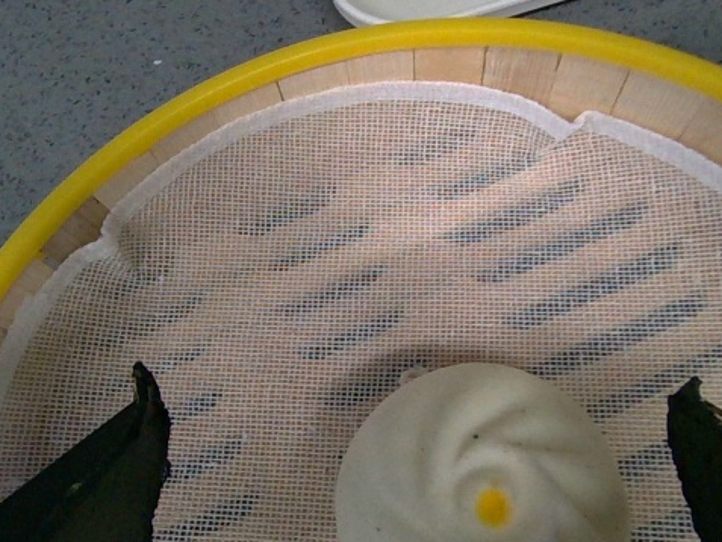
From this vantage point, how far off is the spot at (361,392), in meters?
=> 0.149 m
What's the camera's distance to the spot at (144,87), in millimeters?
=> 229 mm
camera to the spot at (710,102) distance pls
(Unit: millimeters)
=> 135 mm
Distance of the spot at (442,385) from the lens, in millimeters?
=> 120 mm
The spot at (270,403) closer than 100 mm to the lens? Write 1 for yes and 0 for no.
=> 0
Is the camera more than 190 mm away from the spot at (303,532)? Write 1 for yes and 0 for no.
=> 0
